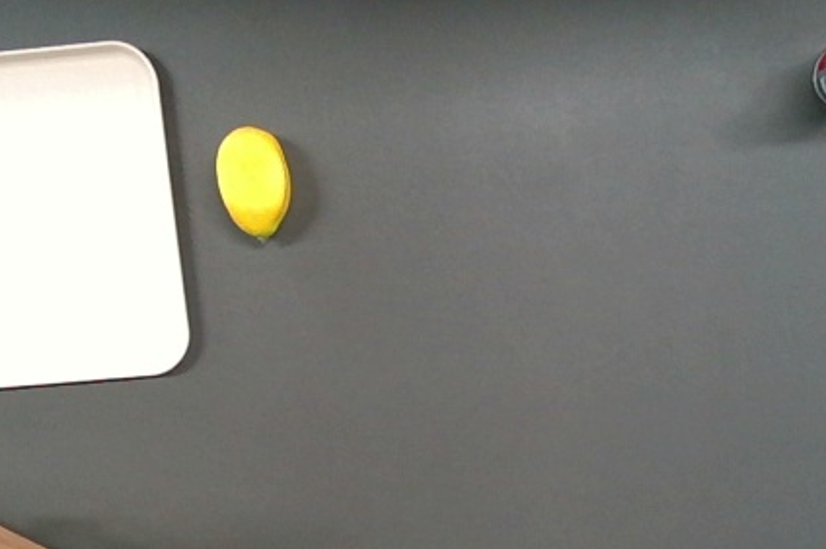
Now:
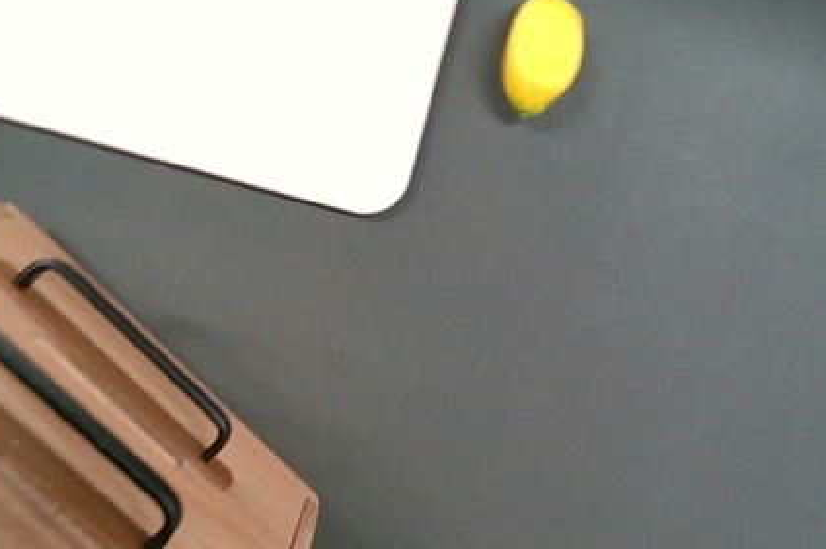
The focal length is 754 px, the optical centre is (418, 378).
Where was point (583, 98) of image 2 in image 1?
[314, 200]
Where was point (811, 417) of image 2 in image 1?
[660, 404]
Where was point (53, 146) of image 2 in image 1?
out of view
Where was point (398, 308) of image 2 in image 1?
[229, 442]
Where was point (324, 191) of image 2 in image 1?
[124, 365]
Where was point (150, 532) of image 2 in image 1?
out of view
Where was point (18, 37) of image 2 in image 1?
out of view
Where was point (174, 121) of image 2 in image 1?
out of view
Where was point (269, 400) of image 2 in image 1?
out of view
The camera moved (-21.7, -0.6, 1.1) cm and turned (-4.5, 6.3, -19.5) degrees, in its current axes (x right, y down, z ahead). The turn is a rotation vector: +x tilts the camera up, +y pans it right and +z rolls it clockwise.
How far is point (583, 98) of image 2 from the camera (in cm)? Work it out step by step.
Same point in image 1: (314, 200)
Lens distortion: small
Corrected for the turn = (314, 200) rotated by (4.5, -6.3, 19.5) degrees = (305, 93)
Parallax in x = 305 − 583 = -278 px
Pixels from centre = 305 − 418 = -113 px
Depth = (focal length × move right − pixels from centre × move ahead) / parallax = (754 × (-21.7) − (-113) × 1.1) / (-278) = (-16361.8 − (-124.3)) / (-278) = -16237.5 / (-278) = 58.4 cm
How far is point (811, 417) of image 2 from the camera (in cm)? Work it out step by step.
Same point in image 1: (660, 404)
Lens distortion: small
Corrected for the turn = (660, 404) rotated by (4.5, -6.3, 19.5) degrees = (560, 409)
Parallax in x = 560 − 811 = -251 px
Pixels from centre = 560 − 418 = 142 px
Depth = (focal length × move right − pixels from centre × move ahead) / parallax = (754 × (-21.7) − 142 × 1.1) / (-251) = (-16361.8 − 156.2) / (-251) = -16518 / (-251) = 65.8 cm
